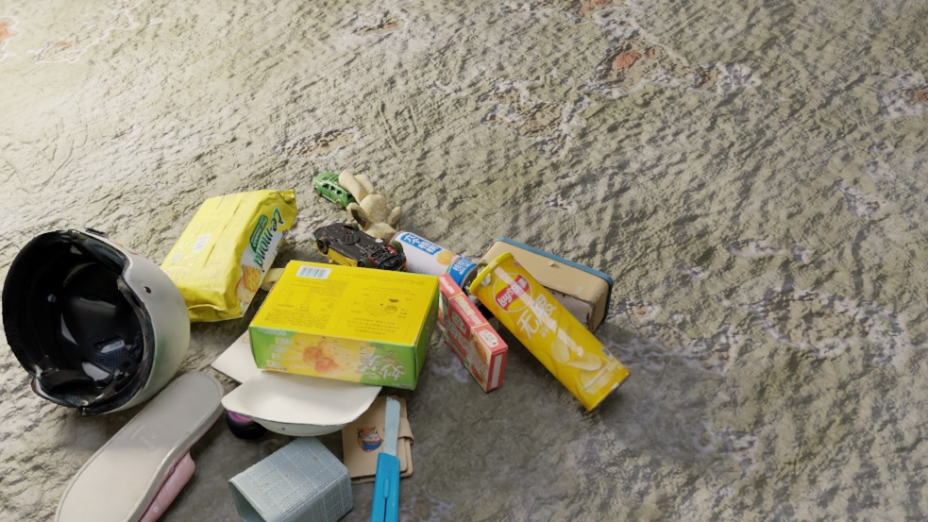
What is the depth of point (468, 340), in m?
1.10
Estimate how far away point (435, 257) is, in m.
1.20
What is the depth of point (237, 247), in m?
1.22
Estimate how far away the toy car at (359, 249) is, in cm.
120.7
